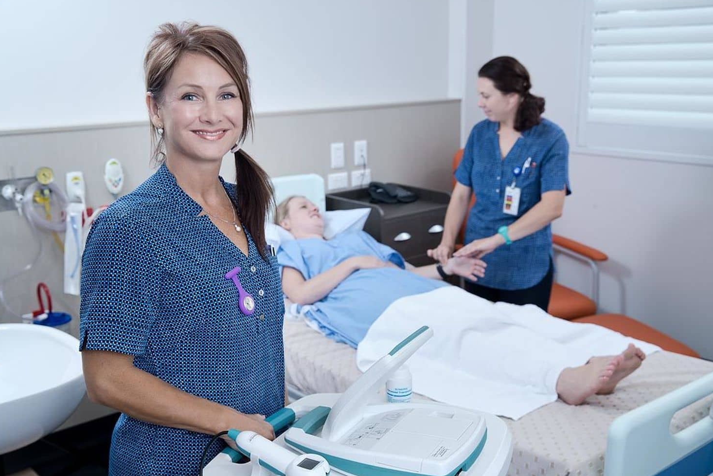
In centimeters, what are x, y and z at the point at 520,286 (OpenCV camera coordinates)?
(65, 19, 283)

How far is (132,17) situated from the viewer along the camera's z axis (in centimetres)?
287

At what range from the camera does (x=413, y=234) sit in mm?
3399

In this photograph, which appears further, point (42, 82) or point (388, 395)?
point (42, 82)

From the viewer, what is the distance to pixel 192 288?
1192 mm

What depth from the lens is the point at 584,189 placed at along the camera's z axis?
145 inches

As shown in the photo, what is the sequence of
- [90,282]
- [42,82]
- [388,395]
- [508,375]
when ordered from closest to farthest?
[90,282]
[388,395]
[508,375]
[42,82]

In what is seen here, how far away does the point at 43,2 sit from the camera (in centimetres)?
263

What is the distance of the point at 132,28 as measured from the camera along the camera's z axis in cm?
288

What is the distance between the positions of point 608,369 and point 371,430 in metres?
1.03

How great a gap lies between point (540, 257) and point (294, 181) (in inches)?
45.3

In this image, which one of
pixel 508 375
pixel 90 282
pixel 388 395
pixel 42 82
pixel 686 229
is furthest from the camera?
pixel 686 229

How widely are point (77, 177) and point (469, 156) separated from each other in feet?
5.15

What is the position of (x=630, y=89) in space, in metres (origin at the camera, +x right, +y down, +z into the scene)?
(1.31, -0.71, 3.42)

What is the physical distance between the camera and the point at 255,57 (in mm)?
3259

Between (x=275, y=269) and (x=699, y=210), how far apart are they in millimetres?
2498

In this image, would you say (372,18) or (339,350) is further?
(372,18)

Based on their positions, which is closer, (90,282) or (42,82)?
(90,282)

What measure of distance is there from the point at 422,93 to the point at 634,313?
1.62 m

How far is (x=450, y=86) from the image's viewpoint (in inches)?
162

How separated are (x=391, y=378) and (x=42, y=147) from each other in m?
1.87

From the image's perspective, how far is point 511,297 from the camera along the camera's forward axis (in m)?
2.84

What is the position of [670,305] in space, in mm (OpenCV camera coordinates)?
(1499, 324, 3404)
